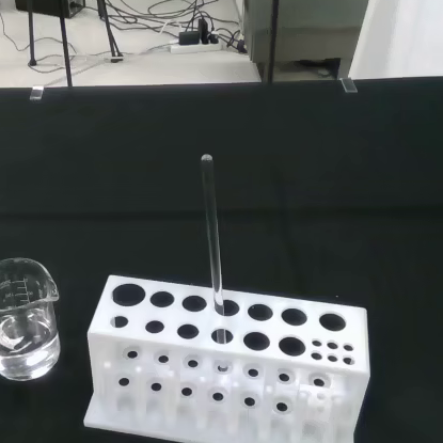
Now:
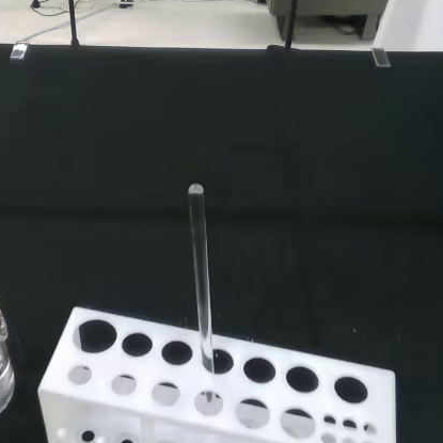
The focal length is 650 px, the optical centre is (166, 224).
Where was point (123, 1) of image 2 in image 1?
[114, 56]
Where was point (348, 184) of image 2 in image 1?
[326, 185]
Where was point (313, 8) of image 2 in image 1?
[290, 54]
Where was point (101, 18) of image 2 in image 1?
[95, 72]
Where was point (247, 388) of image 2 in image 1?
[251, 324]
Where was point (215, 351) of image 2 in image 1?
[224, 301]
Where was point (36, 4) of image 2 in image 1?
[33, 63]
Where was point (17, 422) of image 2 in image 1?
[64, 375]
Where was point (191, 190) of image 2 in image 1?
[204, 158]
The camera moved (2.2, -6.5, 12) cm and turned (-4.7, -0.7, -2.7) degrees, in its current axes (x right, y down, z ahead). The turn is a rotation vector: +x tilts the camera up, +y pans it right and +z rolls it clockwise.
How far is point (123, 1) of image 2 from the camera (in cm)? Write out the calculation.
Match in image 1: (114, 56)
Lens distortion: small
With the camera's turn undone = (114, 56) rotated by (4.7, 0.7, 2.7) degrees = (130, -4)
Shift in x = 130 - 123 = 7 px, too small to triangulate
Estimated depth: about 263.3 cm
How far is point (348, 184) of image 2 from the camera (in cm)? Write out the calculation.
Match in image 1: (326, 185)
Lens distortion: small
With the camera's turn undone = (326, 185) rotated by (4.7, 0.7, 2.7) degrees = (339, 139)
Shift in y = 139 - 184 = -45 px
Pixels from centre = 139 - 224 = -85 px
Depth = (focal length * move down - pixels from centre * move ahead) / shift = (650 * (-6.5) - (-85) * 12) / (-45) = (-4225 - (-1020)) / (-45) = -3205 / (-45) = 71.2 cm
